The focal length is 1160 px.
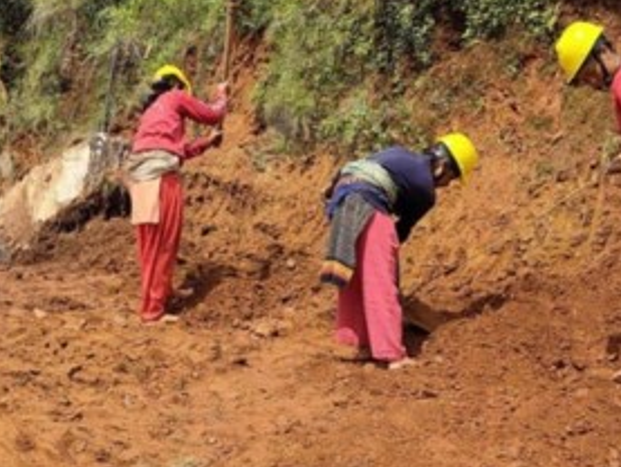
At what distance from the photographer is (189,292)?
7.73 metres

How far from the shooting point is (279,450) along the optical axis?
16.3ft

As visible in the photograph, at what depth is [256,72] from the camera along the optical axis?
8605mm

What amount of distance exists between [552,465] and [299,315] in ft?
8.39

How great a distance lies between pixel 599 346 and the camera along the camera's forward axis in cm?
564

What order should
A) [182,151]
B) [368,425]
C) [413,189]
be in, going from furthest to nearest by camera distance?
[182,151] → [413,189] → [368,425]

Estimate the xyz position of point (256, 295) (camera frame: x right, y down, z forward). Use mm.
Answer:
(-349, 389, 7412)

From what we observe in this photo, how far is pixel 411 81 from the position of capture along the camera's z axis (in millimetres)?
7599

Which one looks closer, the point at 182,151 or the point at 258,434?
the point at 258,434

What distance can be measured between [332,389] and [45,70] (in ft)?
19.6

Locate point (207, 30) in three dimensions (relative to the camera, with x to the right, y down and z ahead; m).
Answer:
(-0.80, -1.57, 8.96)

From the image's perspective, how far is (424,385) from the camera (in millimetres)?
5573

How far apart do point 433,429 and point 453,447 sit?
0.57ft

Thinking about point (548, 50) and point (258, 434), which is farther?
point (548, 50)

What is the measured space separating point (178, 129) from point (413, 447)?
331 centimetres

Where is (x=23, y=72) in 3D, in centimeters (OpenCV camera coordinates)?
(-276, -155, 1093)

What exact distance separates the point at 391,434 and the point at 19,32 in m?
7.58

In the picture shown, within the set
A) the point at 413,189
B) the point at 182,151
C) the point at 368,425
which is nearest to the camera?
the point at 368,425

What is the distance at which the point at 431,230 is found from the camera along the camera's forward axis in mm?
7139

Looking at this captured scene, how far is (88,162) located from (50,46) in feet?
6.48

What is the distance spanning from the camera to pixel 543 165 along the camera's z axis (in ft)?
22.3

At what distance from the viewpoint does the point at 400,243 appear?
646 cm

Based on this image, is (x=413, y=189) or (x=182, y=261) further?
(x=182, y=261)
